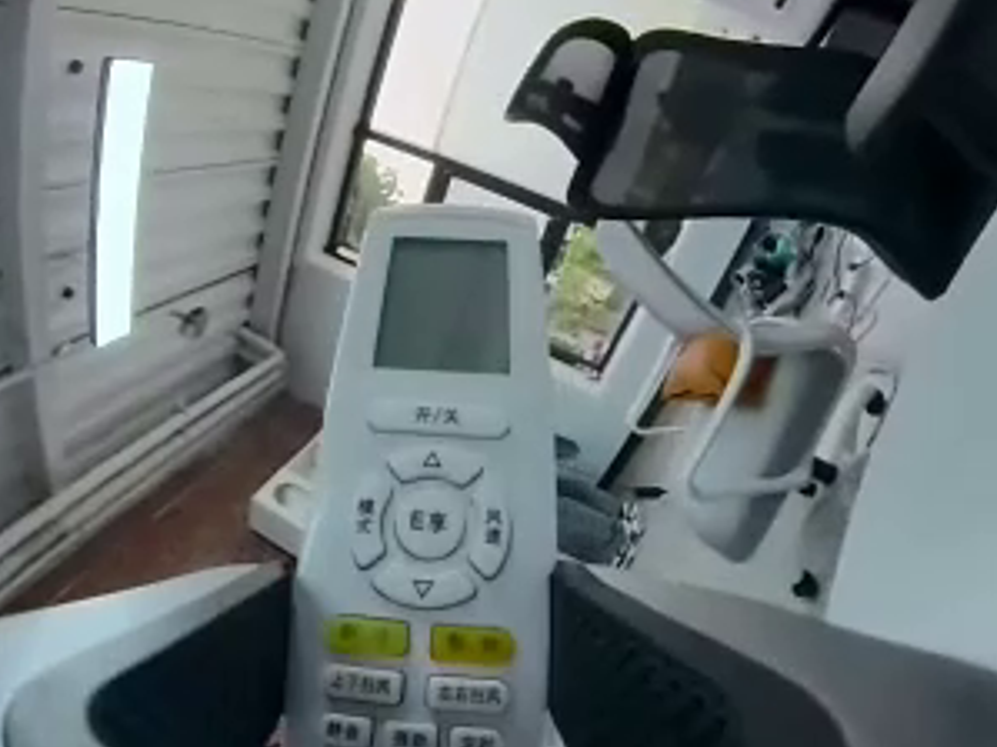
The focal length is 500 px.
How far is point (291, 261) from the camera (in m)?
3.408
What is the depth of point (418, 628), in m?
0.084
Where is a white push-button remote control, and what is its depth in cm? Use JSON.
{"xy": [418, 645], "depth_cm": 8.3}
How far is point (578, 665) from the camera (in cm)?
7.5
